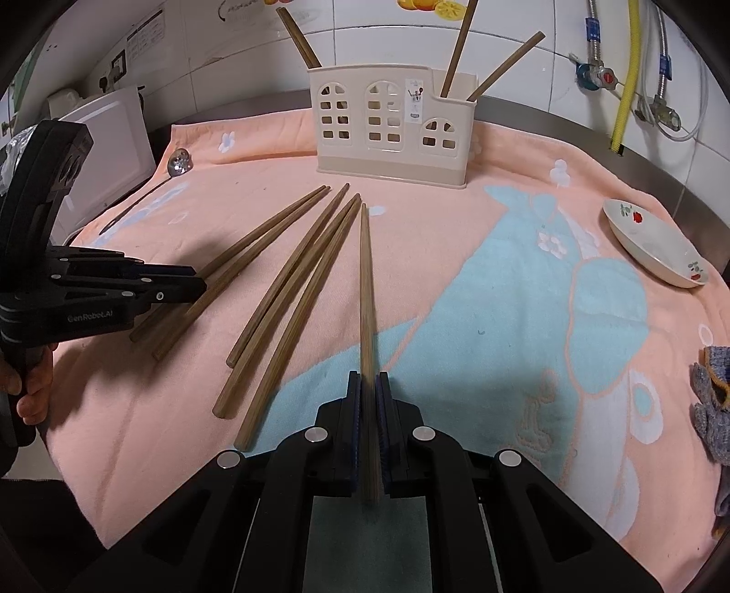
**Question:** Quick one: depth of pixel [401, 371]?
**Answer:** Roughly 13.4 cm from the viewpoint.

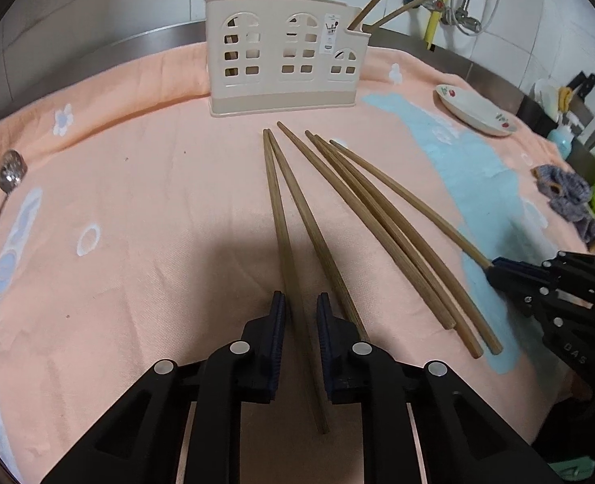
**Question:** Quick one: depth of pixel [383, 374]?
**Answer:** Roughly 6.5 cm from the viewpoint.

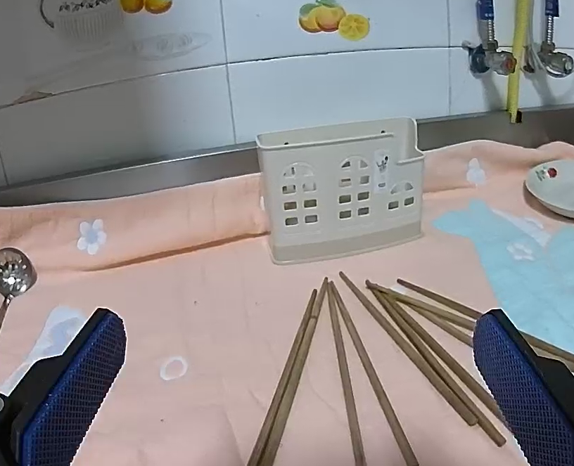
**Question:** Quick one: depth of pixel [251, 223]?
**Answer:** Roughly 55.8 cm from the viewpoint.

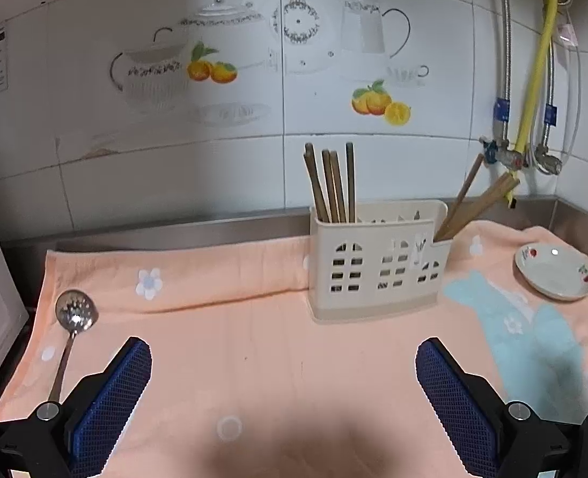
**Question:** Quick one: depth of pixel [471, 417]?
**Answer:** Roughly 6.8 cm from the viewpoint.

